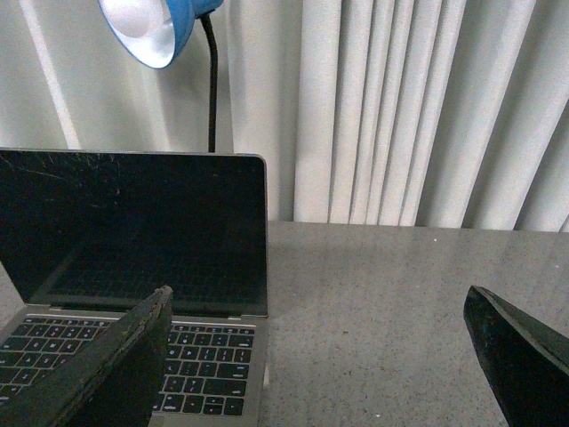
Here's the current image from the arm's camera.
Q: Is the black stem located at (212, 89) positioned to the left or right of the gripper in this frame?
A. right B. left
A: B. left
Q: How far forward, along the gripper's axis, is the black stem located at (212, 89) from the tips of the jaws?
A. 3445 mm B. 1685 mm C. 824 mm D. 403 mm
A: D. 403 mm
